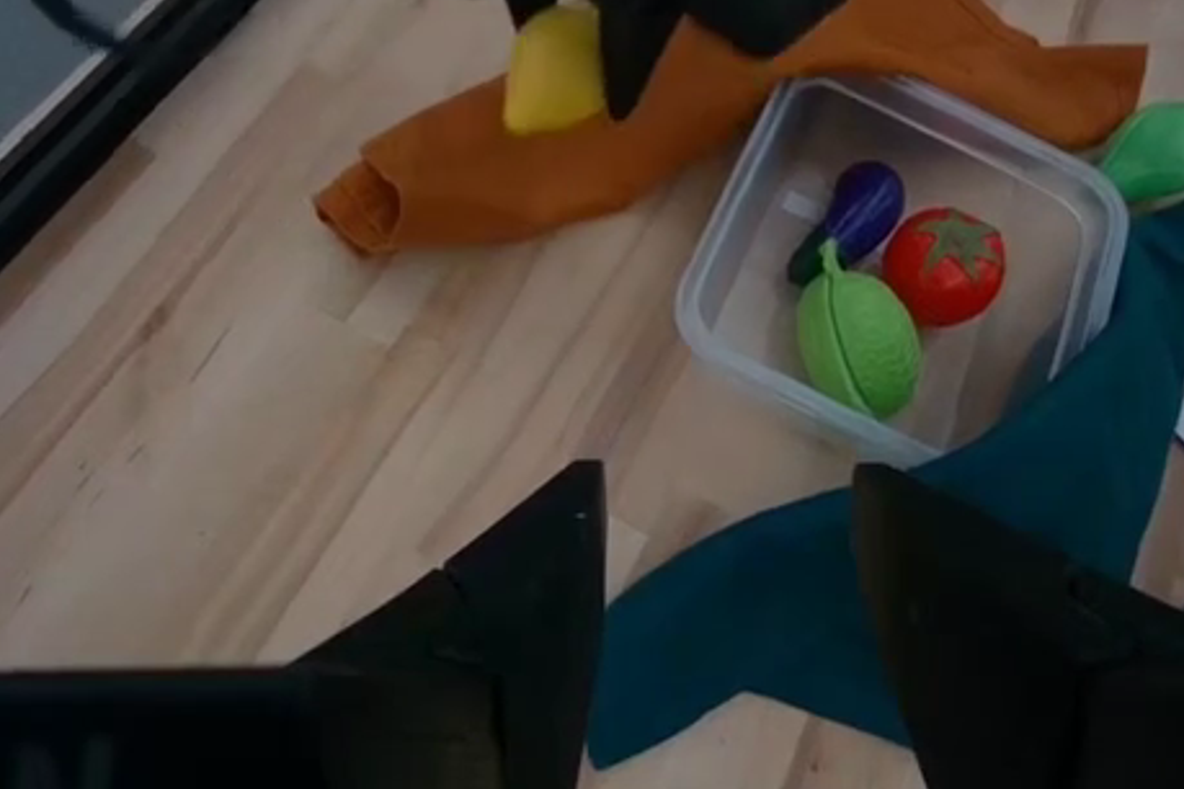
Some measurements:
(1) If a tool must reach the purple eggplant from the side facing the lemon, is that right or left, from the camera's view?
Solution: Left
(2) To tow the light green fruit @ column 860, row 336 over to the lemon, which way should the robot drag it, right or left?
Solution: Left
(3) Which side of the photo, bottom or top, should a crop start from so that the purple eggplant disappears before the light green fruit @ column 860, row 336?
Solution: Top
(4) With the camera held level facing north, which way from centre lies the purple eggplant, east or west?
Solution: East
(5) Cutting away the image from the bottom up, is the lemon gone before the purple eggplant?
Solution: No
